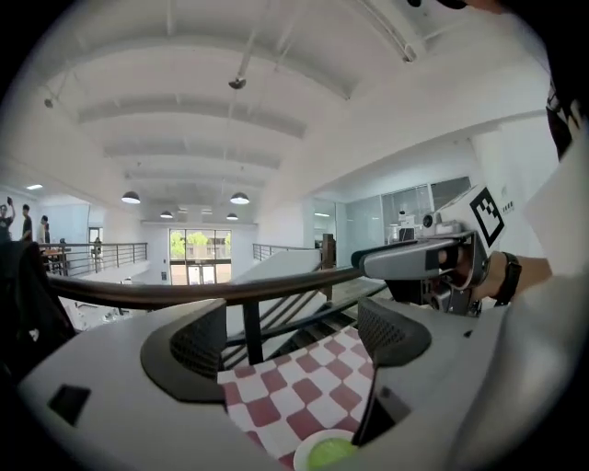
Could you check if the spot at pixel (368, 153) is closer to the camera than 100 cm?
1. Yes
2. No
2

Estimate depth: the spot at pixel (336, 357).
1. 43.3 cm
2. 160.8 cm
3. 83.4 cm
1

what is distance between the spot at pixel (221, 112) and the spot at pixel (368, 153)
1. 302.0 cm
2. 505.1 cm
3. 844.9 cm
1

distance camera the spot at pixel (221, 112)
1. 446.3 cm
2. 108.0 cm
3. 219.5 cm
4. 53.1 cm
3

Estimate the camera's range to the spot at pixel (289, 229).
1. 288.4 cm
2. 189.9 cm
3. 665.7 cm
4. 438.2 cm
4

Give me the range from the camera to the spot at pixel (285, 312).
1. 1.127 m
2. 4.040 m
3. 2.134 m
3

